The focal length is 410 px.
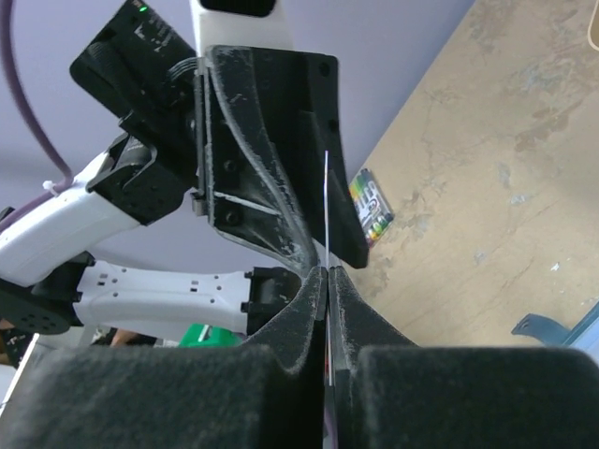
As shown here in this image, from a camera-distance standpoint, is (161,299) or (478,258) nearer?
(478,258)

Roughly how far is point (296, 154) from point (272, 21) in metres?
0.072

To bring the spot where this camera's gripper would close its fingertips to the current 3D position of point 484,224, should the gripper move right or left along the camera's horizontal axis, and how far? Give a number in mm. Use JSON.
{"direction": "right", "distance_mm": 186}

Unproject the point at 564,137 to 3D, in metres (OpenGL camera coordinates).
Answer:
(0.253, 0.083, -0.367)

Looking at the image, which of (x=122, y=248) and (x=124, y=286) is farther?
(x=122, y=248)

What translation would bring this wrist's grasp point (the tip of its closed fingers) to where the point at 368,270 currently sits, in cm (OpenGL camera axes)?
(8.9, -4.9, -43.1)

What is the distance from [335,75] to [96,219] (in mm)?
252

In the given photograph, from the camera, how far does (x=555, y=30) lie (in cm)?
42.6

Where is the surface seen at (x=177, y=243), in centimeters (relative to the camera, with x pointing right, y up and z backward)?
(-23.2, -3.7, -80.0)

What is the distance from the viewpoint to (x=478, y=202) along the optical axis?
0.435 metres

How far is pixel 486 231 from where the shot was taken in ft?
1.349

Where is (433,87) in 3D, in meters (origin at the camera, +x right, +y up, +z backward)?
(0.204, 0.208, -0.603)

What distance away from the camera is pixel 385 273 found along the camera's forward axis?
1.781ft

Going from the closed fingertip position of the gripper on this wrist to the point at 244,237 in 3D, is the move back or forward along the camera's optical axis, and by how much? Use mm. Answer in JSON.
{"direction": "forward", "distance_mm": 76}

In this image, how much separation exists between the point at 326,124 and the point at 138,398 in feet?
0.667

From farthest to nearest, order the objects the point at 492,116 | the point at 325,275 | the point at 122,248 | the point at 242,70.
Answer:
the point at 122,248
the point at 492,116
the point at 242,70
the point at 325,275

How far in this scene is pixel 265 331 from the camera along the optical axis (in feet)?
0.283

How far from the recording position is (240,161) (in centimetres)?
22.5

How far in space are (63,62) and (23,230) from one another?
33.1 cm

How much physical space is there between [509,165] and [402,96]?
326 millimetres

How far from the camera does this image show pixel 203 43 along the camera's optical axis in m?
0.209

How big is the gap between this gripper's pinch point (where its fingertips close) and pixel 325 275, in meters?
0.020

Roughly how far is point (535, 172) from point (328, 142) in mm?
271

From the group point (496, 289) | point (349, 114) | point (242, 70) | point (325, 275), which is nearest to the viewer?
point (325, 275)

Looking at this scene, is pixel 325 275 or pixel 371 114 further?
pixel 371 114

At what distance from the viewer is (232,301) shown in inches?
19.31

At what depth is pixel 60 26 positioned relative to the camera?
582 mm
